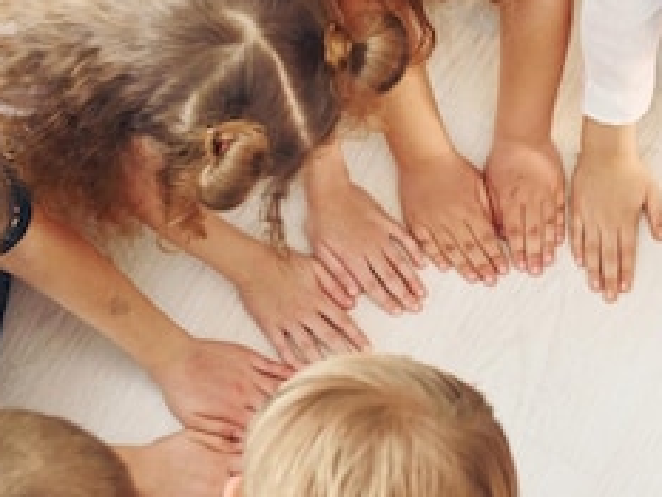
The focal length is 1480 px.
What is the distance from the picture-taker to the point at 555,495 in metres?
1.23

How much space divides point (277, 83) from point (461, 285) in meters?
0.34

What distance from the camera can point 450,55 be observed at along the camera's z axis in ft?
4.52

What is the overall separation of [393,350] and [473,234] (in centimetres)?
13

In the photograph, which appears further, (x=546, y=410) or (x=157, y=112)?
(x=546, y=410)

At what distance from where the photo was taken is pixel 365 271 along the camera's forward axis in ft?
4.28

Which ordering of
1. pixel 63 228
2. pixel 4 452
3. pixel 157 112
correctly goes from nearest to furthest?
pixel 4 452 < pixel 157 112 < pixel 63 228

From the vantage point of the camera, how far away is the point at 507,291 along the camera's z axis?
1.30 metres

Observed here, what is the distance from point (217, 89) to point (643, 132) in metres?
0.47

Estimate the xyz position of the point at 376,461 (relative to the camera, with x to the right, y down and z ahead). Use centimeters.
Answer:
(3, 12, 86)

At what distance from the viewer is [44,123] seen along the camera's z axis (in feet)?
3.66

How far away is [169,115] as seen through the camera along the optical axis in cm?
104

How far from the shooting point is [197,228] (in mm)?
1201

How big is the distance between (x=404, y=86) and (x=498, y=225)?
147mm

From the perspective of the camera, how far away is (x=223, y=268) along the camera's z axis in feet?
4.31

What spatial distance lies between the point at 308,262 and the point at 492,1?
28 centimetres

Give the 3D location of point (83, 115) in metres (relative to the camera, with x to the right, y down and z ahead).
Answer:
(-0.17, -0.09, 1.09)

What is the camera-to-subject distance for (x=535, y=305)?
129cm

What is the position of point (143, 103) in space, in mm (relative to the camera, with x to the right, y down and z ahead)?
(-127, -98, 1048)

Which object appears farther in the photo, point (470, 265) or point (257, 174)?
point (470, 265)

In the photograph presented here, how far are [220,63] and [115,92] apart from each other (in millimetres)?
84

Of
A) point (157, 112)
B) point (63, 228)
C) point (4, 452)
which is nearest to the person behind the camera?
point (4, 452)
